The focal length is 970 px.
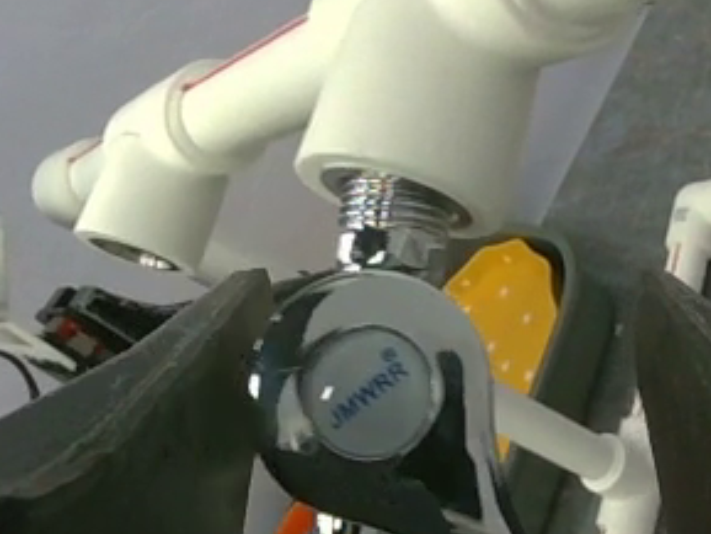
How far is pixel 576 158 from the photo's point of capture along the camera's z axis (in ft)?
2.63

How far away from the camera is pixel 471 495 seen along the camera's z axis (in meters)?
0.13

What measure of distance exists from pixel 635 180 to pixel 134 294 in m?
0.39

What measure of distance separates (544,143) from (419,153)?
0.74 meters

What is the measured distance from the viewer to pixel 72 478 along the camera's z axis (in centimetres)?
8.0

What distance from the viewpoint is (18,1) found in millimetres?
694

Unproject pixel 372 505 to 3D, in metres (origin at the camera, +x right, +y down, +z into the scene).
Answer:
(0.003, 0.029, 0.124)

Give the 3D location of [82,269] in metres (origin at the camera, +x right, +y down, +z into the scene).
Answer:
(-0.201, 0.000, 0.746)

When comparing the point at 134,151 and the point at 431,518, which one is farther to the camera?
the point at 134,151

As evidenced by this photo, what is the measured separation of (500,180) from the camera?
0.540 ft

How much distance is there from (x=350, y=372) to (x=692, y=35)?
0.70 m

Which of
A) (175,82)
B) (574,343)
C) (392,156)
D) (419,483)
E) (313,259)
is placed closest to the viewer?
(419,483)

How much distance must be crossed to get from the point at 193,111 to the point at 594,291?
0.44m

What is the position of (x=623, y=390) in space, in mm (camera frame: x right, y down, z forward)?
(179, 81, 635)

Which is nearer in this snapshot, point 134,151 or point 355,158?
point 355,158

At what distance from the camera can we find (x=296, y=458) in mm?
123

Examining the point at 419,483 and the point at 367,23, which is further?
the point at 367,23

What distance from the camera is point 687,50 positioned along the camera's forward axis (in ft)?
2.41

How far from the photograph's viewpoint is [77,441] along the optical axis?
8.9 centimetres

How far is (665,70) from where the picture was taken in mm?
747

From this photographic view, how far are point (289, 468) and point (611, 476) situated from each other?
463 millimetres

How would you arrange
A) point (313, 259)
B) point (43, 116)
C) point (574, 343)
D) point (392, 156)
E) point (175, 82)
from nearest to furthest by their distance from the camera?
point (392, 156), point (175, 82), point (574, 343), point (43, 116), point (313, 259)
